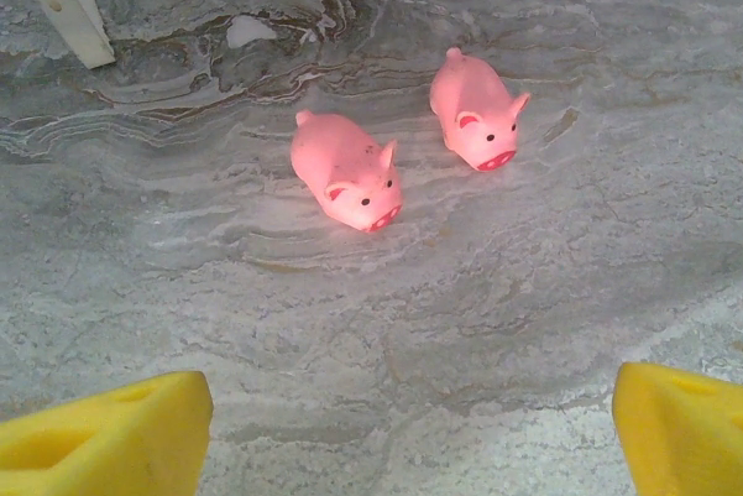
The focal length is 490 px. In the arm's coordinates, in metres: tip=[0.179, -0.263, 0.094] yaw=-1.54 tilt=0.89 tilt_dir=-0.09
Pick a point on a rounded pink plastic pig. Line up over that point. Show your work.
Rounded pink plastic pig: pixel (348, 172)
Going straight down, the gripper lands at: (374, 412)
Error right in the picture ≈ -0.014 m
Error up in the picture ≈ 0.075 m
Picture right, in the arm's axes = (cos(yaw), sin(yaw)) = (cos(-1.54), sin(-1.54)) = (0.031, -1.000)
Picture up, in the arm's axes = (-sin(yaw), cos(yaw)) = (1.000, 0.031)
Move = error right × picture right + error up × picture up = -0.014 × (0.031, -1.000) + 0.075 × (1.000, 0.031) = (0.075, 0.016) m
Target = tip + move = (0.179, -0.263) + (0.075, 0.016) = (0.254, -0.247) m
Length of the move = √(0.075² + 0.016²) = 0.077 m
Lined up before the move (within 0.02 m)? 0.077 ≥ 0.02, so no
